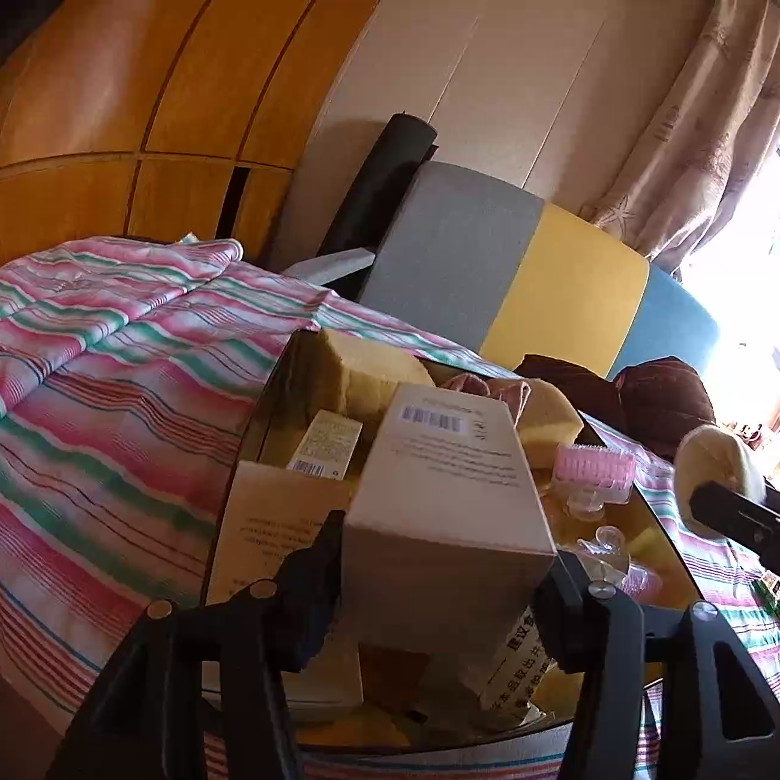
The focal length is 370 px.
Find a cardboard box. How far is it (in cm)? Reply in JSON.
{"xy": [447, 543], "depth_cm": 7.4}
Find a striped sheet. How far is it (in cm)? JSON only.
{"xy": [167, 356], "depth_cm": 24.1}
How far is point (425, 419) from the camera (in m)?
0.13
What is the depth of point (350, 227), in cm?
99.2
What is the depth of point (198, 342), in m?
0.29
